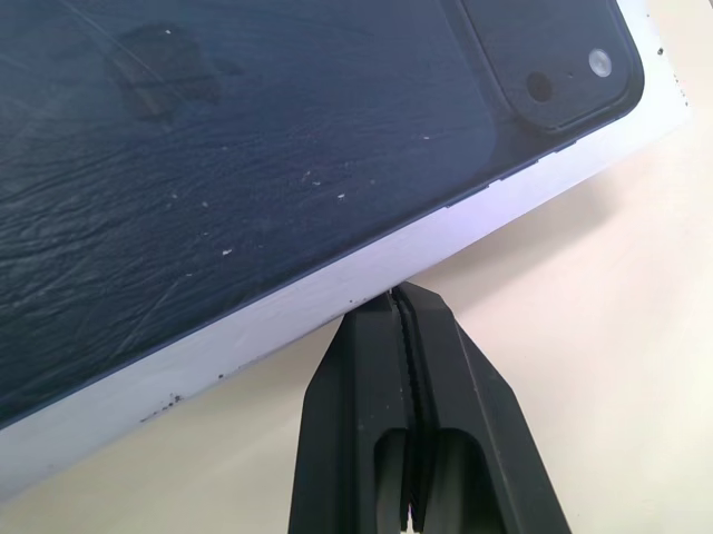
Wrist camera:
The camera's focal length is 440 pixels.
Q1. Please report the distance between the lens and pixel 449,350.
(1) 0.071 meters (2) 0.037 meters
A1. 1

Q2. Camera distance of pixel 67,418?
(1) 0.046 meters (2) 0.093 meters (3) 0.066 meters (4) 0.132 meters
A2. 3

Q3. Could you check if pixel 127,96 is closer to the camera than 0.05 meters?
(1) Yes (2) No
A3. 2

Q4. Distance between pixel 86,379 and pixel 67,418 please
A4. 0.006 meters

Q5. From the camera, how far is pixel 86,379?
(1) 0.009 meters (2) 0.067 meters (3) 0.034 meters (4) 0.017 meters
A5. 2

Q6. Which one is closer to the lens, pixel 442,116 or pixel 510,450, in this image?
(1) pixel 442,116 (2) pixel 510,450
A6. 2

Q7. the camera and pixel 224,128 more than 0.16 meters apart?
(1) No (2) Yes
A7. 1

